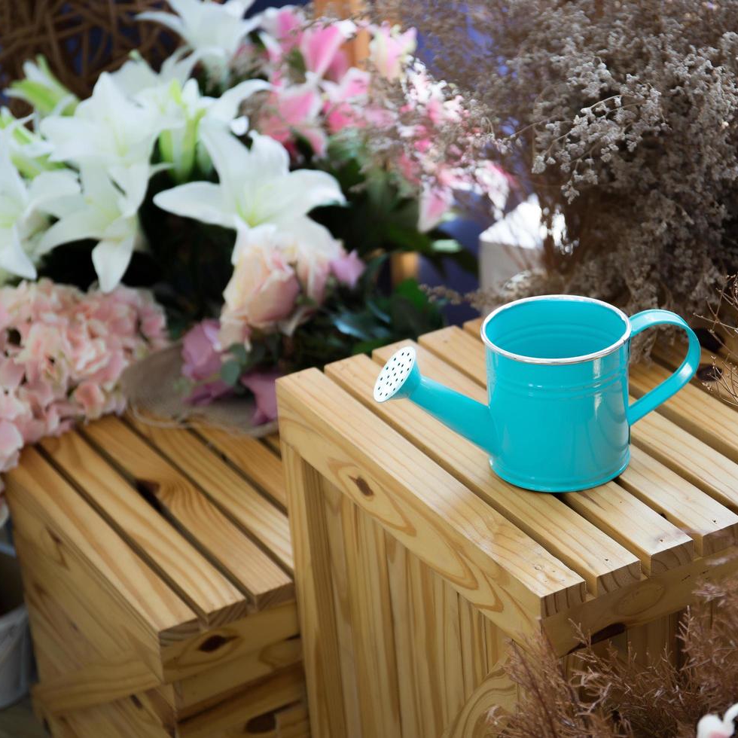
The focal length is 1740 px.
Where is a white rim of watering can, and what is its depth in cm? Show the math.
Pixel: (563, 358)
Edge pixels: (479, 333), (632, 330)
Apparent span = sqrt((632 - 479)^2 + (333 - 330)^2) = 153 px
Real span ≈ 8.4 cm
Distance = focal length * real span / apparent span = 1740 * 8.4 / 153 = 95.5 cm
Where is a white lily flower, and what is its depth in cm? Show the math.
Pixel: (255, 189)
Edge pixels: (158, 193), (342, 200)
Apparent span = sqrt((342 - 158)^2 + (200 - 193)^2) = 184 px
Real span ≈ 13.5 cm
Distance = focal length * real span / apparent span = 1740 * 13.5 / 184 = 127.7 cm
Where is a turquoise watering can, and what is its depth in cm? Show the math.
Pixel: (549, 389)
Edge pixels: (378, 401), (697, 367)
Apparent span = sqrt((697 - 378)^2 + (401 - 367)^2) = 321 px
Real span ≈ 17.9 cm
Distance = focal length * real span / apparent span = 1740 * 17.9 / 321 = 97.0 cm
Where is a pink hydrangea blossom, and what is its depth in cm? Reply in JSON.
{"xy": [59, 349], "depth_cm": 131.2}
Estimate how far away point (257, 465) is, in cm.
131.3
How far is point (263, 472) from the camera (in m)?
1.303
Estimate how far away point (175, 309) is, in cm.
140.1
